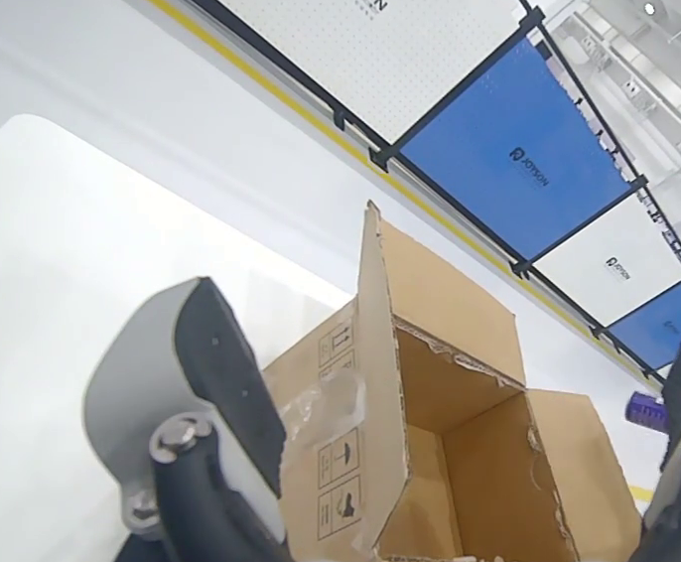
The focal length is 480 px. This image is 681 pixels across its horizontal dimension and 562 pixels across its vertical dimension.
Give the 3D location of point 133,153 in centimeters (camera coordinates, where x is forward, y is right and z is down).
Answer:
(155.5, -59.9, -37.4)

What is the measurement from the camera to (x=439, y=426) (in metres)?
0.663

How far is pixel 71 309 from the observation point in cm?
46.3

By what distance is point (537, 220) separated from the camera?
304.2cm

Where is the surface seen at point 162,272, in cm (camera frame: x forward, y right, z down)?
(54.9, -18.4, -0.9)

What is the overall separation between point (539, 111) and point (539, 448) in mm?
2422

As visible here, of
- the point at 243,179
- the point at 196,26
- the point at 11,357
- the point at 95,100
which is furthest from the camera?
the point at 196,26

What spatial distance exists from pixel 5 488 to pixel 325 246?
64.41 inches

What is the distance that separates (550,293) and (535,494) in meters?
3.306

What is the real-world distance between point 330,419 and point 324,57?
7.459 ft

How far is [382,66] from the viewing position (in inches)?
92.92

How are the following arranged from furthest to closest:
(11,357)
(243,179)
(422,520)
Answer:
(243,179), (422,520), (11,357)

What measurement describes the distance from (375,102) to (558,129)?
3.484ft

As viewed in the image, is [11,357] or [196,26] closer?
[11,357]

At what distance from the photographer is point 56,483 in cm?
37.7

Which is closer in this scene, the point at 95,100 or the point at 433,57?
the point at 95,100

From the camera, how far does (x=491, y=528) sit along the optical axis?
1.817ft

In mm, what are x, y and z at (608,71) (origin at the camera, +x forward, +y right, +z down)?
(5638, 3438, -2780)

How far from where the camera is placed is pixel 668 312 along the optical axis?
3.625 meters

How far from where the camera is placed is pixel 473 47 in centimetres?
227.2

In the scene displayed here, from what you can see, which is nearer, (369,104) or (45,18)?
(45,18)

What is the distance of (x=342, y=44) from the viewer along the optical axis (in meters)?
2.292

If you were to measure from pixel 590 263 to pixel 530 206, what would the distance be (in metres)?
0.816
